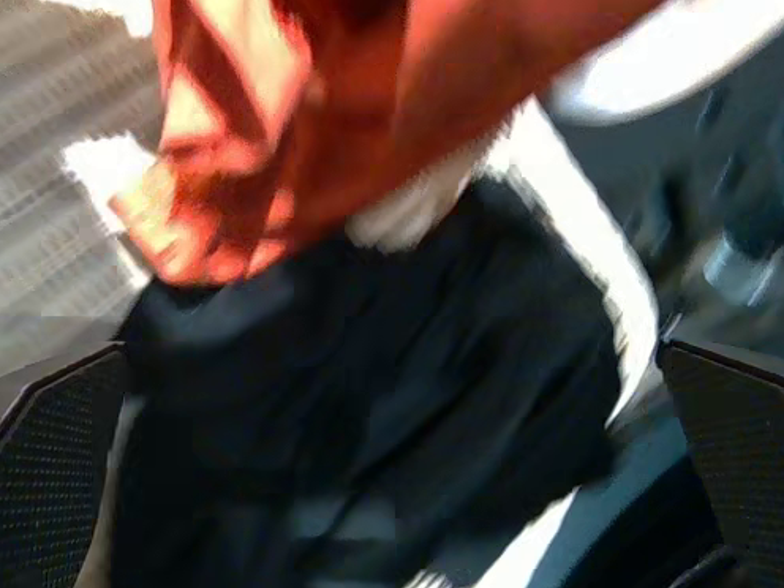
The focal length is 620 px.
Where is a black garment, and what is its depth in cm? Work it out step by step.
Location: (361, 418)
Edges: (115, 513), (617, 359)
Span in the image = sqrt((617 - 115)**2 + (513 - 359)**2) = 525 px
Physical span ~ 22.2 cm
Distance = focal length * physical span / span in the image = 620 * 22.2 / 525 = 26.2 cm
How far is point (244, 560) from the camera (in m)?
0.230
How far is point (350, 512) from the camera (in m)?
0.240
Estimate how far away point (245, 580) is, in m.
0.229
